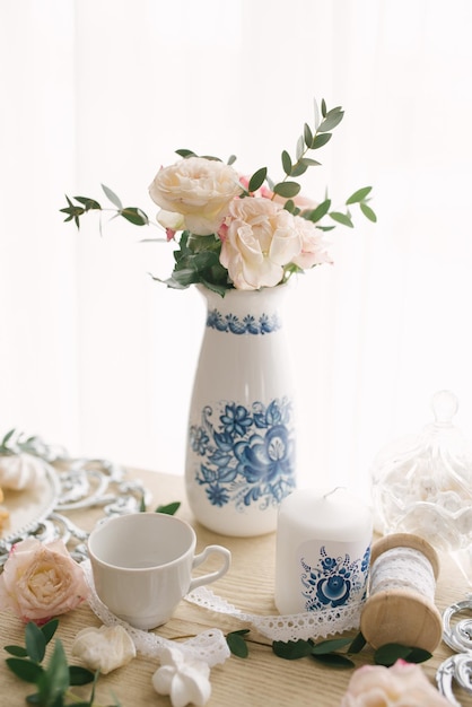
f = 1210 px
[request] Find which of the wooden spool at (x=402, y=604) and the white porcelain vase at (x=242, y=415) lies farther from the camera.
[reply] the white porcelain vase
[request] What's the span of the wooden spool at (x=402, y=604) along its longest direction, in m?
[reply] 0.08 m
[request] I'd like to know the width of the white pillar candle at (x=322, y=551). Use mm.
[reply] 69 mm
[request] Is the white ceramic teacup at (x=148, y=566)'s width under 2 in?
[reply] no
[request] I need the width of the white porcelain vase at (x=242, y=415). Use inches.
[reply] 3 in
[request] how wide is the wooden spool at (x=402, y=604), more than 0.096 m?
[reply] no
